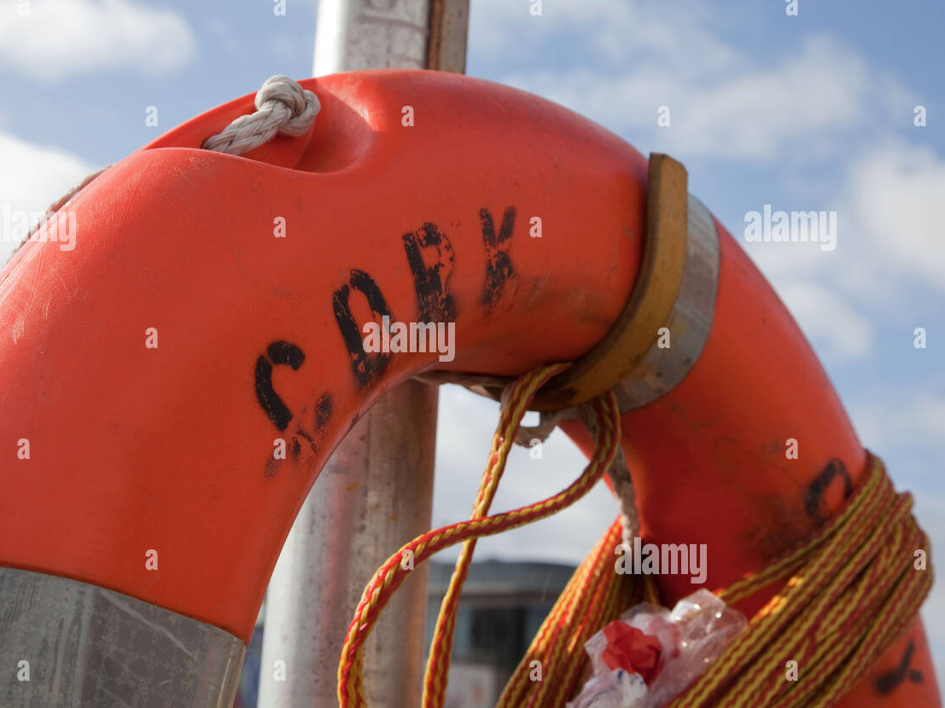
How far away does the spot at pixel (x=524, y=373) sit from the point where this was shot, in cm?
84.9

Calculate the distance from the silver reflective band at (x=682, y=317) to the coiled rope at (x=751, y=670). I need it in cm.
18.1

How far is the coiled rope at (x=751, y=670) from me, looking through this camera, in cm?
83.3

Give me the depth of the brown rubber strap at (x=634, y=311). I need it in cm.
83.0

